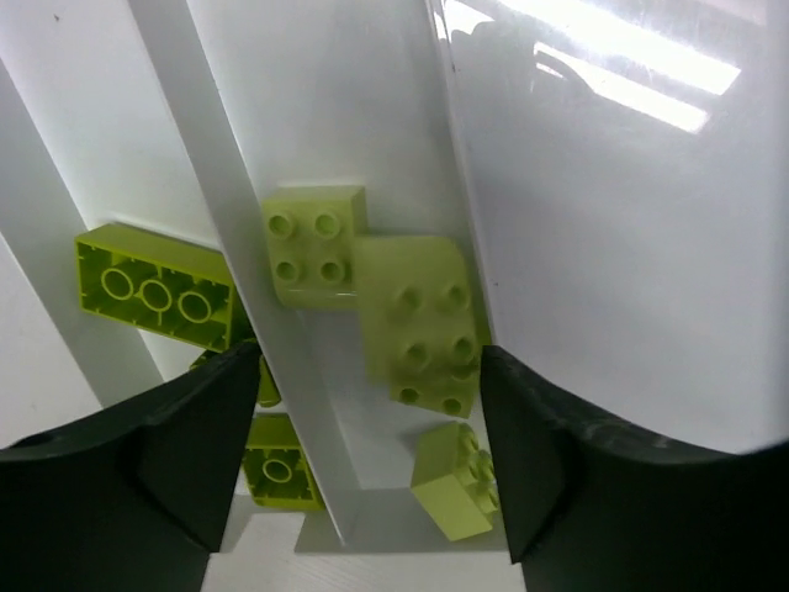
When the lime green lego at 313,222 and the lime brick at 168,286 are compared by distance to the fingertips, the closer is the lime green lego.
